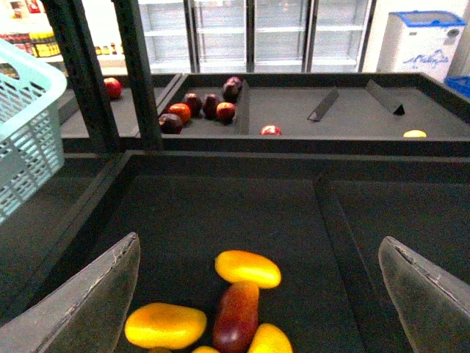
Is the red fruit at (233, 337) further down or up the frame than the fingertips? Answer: down
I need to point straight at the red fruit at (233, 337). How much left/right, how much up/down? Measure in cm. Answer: left: 1.0 and down: 32.6
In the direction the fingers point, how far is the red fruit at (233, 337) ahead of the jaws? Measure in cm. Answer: 16.6
